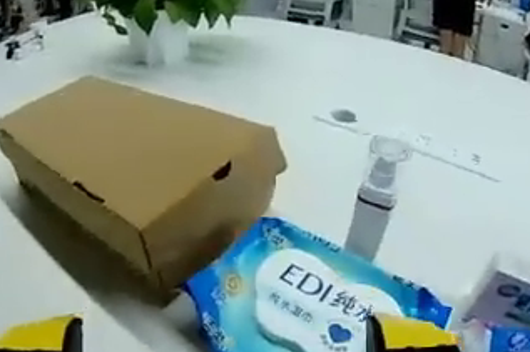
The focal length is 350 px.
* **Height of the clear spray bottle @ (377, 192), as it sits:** 11.9 centimeters
